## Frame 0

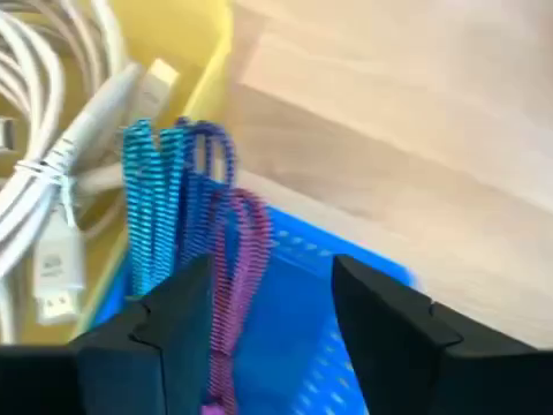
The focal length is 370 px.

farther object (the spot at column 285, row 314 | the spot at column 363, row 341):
spot at column 285, row 314
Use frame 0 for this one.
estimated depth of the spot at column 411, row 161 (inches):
8.9
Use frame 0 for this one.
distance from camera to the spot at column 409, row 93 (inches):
9.1
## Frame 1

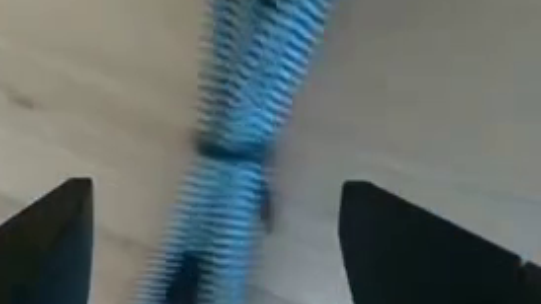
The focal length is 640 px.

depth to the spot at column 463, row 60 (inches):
5.2
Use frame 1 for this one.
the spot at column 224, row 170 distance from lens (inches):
5.6
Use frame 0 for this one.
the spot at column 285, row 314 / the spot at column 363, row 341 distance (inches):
4.2
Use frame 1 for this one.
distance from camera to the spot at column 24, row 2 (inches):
5.9
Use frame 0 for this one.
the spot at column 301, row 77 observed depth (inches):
8.9
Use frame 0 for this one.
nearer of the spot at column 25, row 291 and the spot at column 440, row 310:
spot at column 440, row 310
